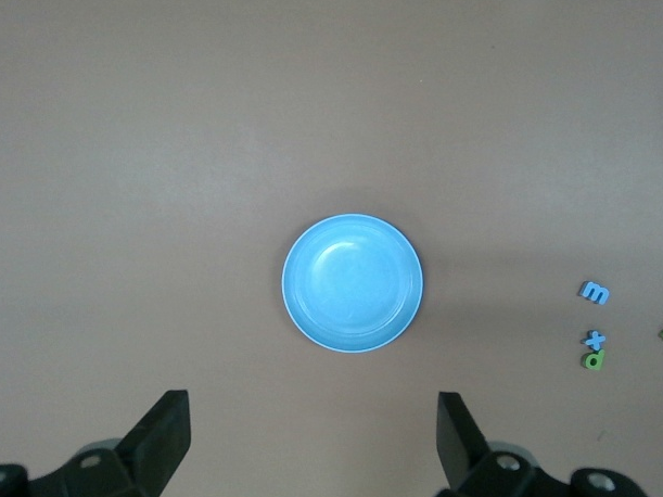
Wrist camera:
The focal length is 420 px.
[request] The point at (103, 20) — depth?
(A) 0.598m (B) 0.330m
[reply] (A)
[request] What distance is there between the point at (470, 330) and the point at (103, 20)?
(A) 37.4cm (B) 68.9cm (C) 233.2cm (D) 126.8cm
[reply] (B)
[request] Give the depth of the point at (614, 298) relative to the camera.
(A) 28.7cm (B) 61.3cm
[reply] (B)
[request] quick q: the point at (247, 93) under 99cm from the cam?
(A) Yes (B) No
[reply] (A)
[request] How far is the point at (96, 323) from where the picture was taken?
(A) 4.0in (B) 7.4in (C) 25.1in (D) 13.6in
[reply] (C)
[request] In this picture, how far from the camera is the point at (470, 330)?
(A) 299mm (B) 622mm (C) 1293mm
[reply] (B)
